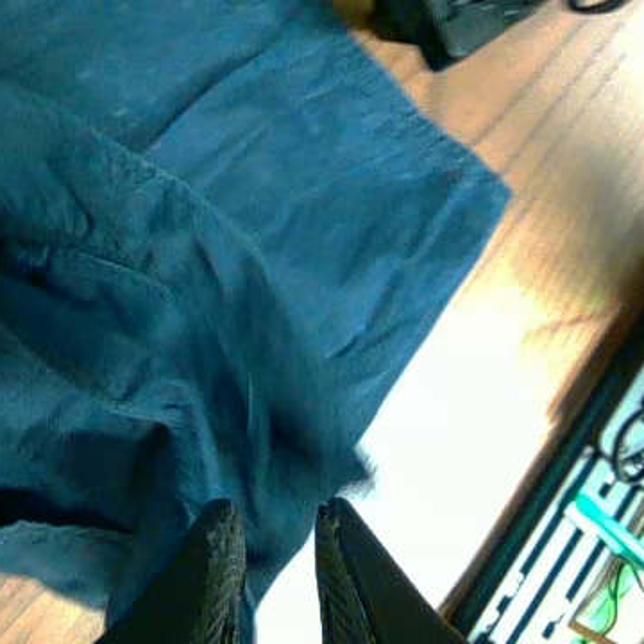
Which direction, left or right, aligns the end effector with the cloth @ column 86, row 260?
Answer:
left
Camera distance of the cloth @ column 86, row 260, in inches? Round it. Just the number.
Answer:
10
